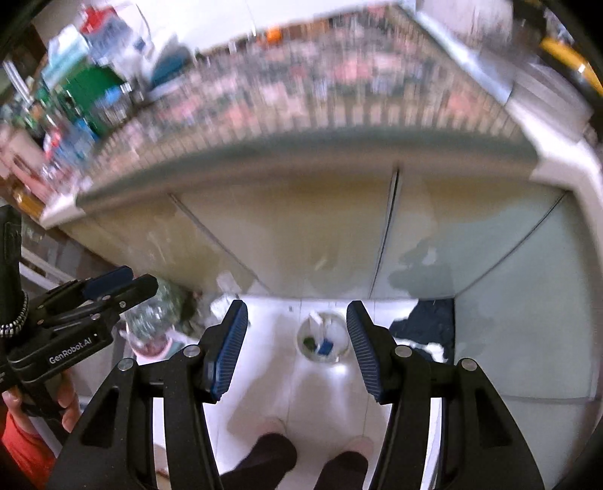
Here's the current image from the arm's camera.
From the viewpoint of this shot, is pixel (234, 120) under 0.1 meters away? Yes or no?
No
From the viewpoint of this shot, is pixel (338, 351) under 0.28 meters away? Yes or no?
No
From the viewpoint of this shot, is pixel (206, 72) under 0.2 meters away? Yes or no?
No
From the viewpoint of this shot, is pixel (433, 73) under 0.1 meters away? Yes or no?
No
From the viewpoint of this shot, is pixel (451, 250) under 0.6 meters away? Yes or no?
Yes
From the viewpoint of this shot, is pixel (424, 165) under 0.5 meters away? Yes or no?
Yes
